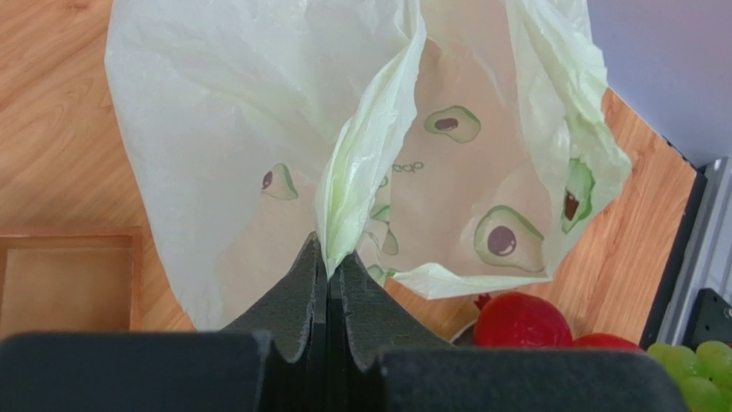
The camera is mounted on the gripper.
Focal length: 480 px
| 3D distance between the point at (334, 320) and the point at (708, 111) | 73.5 cm |
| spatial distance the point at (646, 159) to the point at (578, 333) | 25.6 cm |
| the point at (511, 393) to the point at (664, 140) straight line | 76.8 cm |
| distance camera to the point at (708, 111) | 65.0 cm |
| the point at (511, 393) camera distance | 3.3 cm |
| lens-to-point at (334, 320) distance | 8.8 cm |
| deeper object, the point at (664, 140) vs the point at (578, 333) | The point at (664, 140) |
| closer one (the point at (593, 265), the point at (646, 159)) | The point at (593, 265) |
